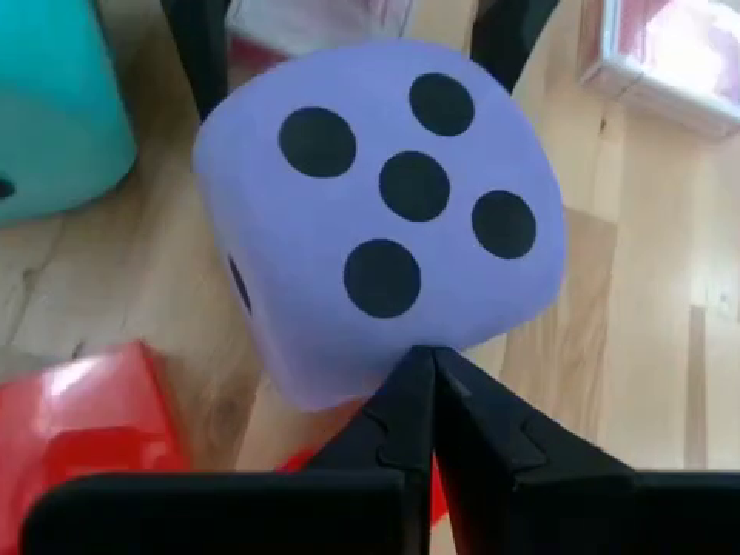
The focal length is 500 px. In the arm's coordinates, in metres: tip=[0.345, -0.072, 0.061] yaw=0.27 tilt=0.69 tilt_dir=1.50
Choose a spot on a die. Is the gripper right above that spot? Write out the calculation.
Die: pixel (386, 216)
Going straight down, the gripper lands at: (363, 394)
Offset right in the picture ≈ -0.014 m (measured parallel to the ground, though from here the point appears right of the landing spot)
Offset up in the picture ≈ 0.031 m
Picture right, in the arm's axes = (cos(yaw), sin(yaw)) = (cos(0.27), sin(0.27)) = (0.964, 0.267)
Picture up, in the arm's axes = (-sin(yaw), cos(yaw)) = (-0.267, 0.964)
Move = offset right · picture right + offset up · picture up = -0.014 · (0.964, 0.267) + 0.031 · (-0.267, 0.964) = (-0.022, 0.026) m
New position = tip + move = (0.345, -0.072) + (-0.022, 0.026) = (0.323, -0.046) m
Length of the move = √((-0.022)² + 0.026²) = 0.034 m
Lined up (within 0.02 m)? 0.034 ≥ 0.02, so no
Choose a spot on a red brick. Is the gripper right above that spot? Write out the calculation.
Red brick: pixel (40, 424)
Going straight down, the gripper lands at: (363, 394)
Offset right in the picture ≈ -0.089 m
Offset up in the picture ≈ -0.012 m
Picture right, in the arm's axes = (cos(yaw), sin(yaw)) = (cos(0.27), sin(0.27)) = (0.964, 0.267)
Picture up, in the arm's axes = (-sin(yaw), cos(yaw)) = (-0.267, 0.964)
Move = offset right · picture right + offset up · picture up = -0.089 · (0.964, 0.267) + (-0.012) · (-0.267, 0.964) = (-0.083, -0.035) m
New position = tip + move = (0.345, -0.072) + (-0.083, -0.035) = (0.262, -0.107) m
Length of the move = √((-0.083)² + (-0.035)²) = 0.090 m
Lined up (within 0.02 m)? 0.090 ≥ 0.02, so no
